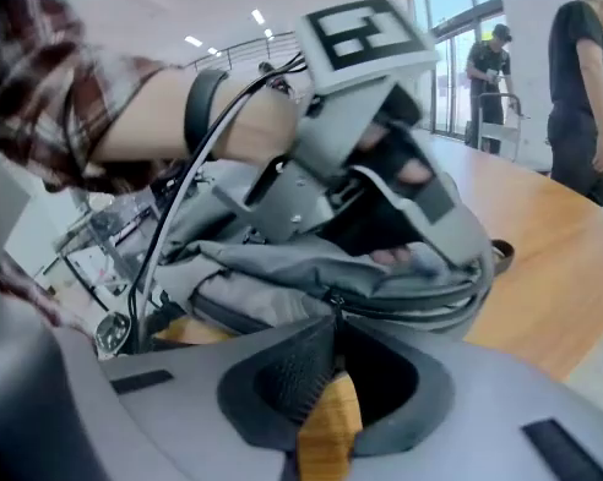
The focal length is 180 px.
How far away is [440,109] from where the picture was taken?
2958 mm

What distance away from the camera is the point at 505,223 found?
0.197 metres

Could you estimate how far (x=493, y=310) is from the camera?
0.399 ft

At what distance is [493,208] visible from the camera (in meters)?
0.234

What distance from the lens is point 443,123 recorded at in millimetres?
3049

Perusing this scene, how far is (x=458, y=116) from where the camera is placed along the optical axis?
251.4 cm

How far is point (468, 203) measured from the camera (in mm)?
270

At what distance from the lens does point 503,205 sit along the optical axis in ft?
0.763

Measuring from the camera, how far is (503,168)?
1.170ft
